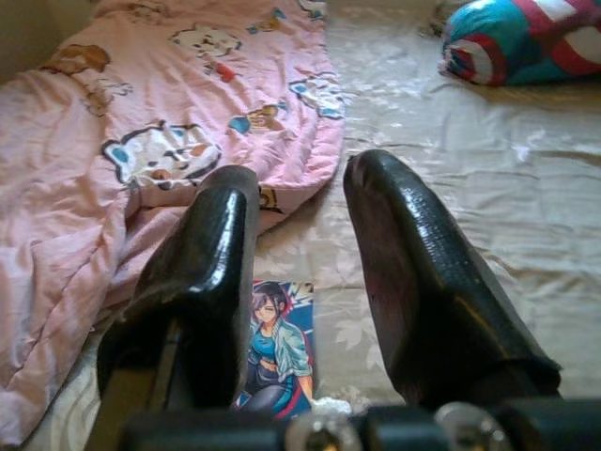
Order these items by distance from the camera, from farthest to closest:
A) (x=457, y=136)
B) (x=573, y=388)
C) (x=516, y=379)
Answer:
(x=457, y=136), (x=573, y=388), (x=516, y=379)

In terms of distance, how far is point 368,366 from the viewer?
0.408m

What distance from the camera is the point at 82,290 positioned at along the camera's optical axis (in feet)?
1.275

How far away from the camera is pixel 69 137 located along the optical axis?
627 mm

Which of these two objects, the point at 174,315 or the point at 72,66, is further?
the point at 72,66

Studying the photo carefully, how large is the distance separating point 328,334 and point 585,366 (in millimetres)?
296

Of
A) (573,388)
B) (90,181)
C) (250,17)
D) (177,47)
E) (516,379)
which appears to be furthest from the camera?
(250,17)

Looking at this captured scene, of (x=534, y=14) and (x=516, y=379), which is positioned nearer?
(x=516, y=379)

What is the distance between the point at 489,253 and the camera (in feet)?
1.768

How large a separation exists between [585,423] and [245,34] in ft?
3.639

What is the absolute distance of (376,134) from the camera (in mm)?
736

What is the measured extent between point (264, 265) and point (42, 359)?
25.2cm

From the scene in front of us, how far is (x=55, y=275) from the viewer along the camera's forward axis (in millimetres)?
397

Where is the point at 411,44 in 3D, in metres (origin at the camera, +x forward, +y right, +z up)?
(1.060, 0.321, 0.507)

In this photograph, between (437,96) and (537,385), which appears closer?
(537,385)

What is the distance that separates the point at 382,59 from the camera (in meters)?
0.978

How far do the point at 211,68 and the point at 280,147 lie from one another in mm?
339

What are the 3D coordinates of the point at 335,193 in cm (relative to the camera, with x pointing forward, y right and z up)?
(60.4, 5.9, 4.8)

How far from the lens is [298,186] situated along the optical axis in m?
0.535

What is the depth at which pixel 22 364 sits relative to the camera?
355 millimetres

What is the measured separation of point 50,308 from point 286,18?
3.229ft

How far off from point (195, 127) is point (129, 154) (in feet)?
0.409

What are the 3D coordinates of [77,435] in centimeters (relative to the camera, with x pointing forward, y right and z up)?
(34.8, -20.5, -19.7)
